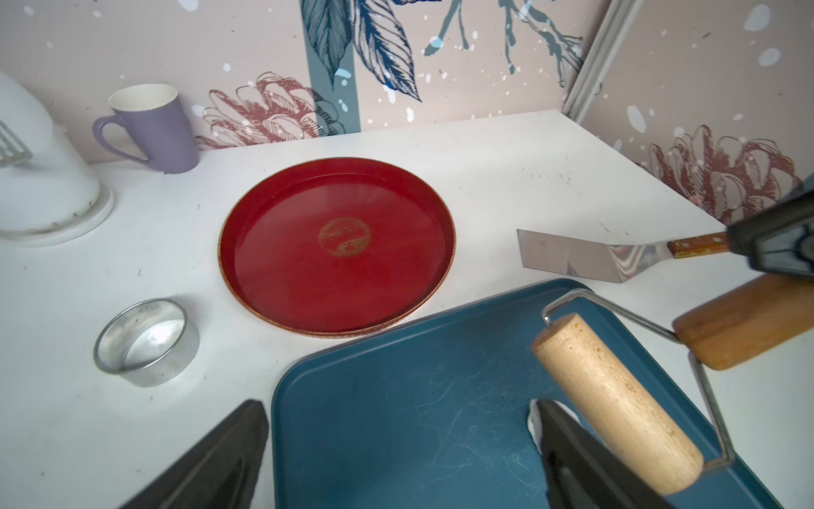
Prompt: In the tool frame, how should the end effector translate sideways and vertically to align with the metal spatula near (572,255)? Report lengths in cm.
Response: right by 24.8 cm / down by 10.7 cm

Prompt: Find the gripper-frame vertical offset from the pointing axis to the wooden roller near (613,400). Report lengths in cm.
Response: down by 6.1 cm

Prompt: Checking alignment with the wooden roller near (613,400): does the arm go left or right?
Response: right

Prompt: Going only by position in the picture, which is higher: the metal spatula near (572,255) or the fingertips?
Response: the metal spatula near (572,255)

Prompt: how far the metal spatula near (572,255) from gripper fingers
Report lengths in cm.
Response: 40.5 cm

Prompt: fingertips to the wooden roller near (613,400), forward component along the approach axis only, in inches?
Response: 1.9 in

